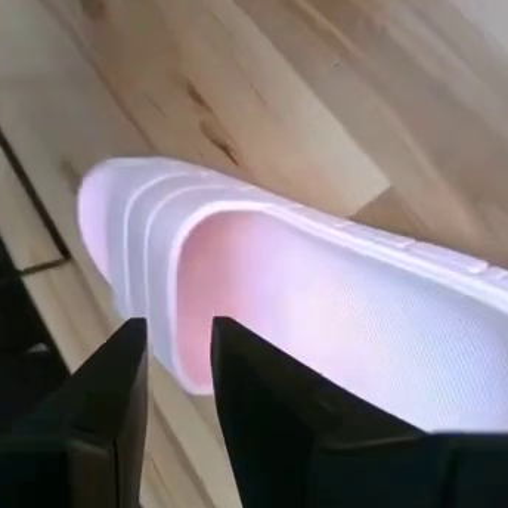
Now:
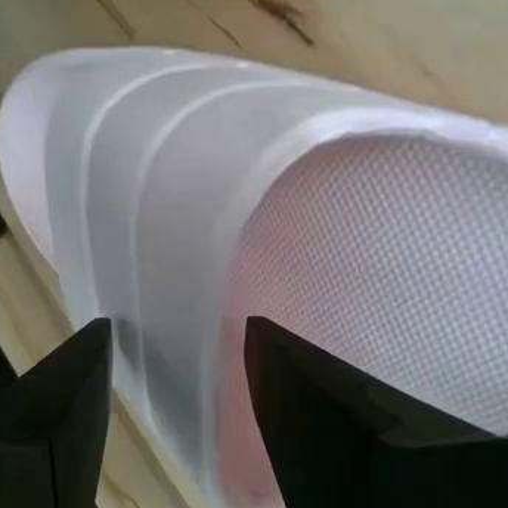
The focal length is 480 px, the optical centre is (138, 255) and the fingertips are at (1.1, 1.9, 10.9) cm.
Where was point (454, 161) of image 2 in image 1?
[273, 224]
